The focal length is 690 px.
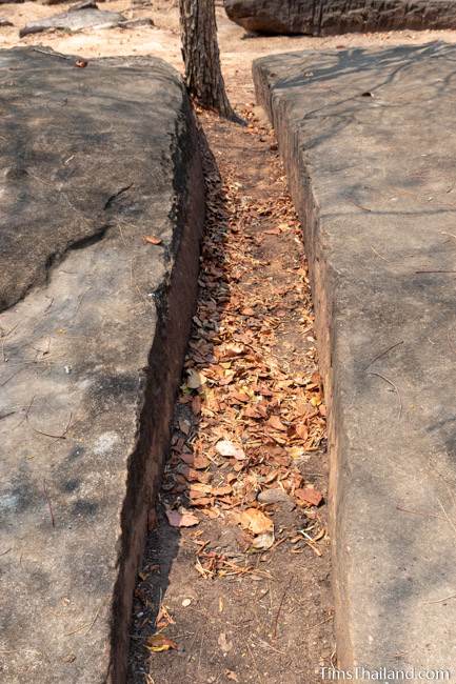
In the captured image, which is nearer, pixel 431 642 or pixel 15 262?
pixel 431 642

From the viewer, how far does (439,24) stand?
411 inches

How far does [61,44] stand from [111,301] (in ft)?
28.7

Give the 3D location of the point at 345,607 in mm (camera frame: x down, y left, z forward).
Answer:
(834, -370, 2168)

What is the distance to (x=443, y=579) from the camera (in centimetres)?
211

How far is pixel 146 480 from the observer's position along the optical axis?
2.79 meters

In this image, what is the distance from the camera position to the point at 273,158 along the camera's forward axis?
6.18m

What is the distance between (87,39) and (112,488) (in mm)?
9978

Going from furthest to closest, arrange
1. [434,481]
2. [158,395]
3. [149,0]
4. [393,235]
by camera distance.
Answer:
[149,0]
[393,235]
[158,395]
[434,481]

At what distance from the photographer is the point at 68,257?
3.71 m

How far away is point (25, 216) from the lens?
12.8 feet

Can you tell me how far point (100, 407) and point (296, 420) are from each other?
104 cm

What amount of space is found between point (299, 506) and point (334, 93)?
4370 mm

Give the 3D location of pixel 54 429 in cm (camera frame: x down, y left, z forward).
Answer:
(34, 68, 270)

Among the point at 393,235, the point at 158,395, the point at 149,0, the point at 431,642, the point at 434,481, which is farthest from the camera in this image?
the point at 149,0

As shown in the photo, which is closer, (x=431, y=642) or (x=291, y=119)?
(x=431, y=642)

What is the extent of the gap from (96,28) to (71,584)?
36.3 ft

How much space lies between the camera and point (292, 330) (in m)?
4.05

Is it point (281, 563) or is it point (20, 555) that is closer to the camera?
point (20, 555)

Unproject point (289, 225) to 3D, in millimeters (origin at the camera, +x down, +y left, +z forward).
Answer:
(-861, -452, 5109)

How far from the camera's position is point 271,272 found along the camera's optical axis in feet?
15.1

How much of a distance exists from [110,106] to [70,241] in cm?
197

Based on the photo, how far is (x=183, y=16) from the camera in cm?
654
